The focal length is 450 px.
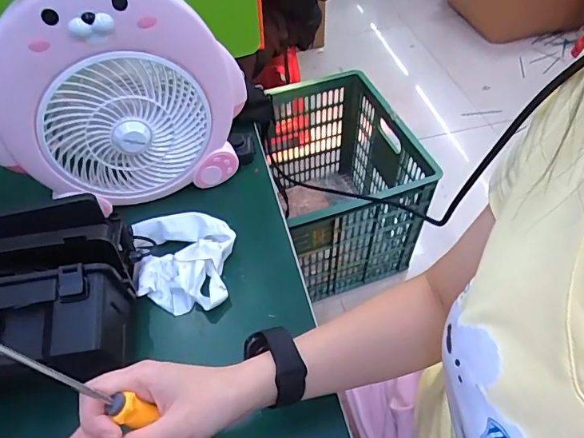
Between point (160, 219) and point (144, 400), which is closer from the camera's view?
point (144, 400)

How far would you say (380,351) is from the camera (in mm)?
396

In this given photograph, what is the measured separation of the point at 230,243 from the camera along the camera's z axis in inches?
20.71

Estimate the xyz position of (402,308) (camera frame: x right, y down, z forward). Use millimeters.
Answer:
(99, 81, 414)

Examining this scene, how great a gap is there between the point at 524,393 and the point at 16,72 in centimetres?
48.2

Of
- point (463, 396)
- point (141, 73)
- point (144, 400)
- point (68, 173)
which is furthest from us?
point (68, 173)

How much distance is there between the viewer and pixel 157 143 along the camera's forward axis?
52.7 centimetres

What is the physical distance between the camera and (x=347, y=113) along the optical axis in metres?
1.324

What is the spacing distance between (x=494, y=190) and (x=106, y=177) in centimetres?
42.5

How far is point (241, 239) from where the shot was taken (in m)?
0.560

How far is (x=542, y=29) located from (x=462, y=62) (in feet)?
1.161

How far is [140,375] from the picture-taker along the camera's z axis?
12.75 inches

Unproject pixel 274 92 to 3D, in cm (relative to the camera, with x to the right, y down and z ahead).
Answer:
(-4.6, -32.9, 118.1)

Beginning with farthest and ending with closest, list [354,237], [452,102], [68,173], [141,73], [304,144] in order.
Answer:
[452,102] → [304,144] → [354,237] → [68,173] → [141,73]

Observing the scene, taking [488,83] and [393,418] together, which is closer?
[393,418]

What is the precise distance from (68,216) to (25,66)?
0.147 meters

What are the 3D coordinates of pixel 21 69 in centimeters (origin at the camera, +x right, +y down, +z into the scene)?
(-25.6, -14.2, 42.6)

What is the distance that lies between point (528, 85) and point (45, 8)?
176.3 centimetres

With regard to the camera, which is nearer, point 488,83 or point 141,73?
point 141,73

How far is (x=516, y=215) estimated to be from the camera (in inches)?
10.76

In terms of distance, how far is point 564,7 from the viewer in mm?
1797

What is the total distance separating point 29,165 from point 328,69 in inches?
57.16

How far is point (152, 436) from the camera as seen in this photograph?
0.307 metres
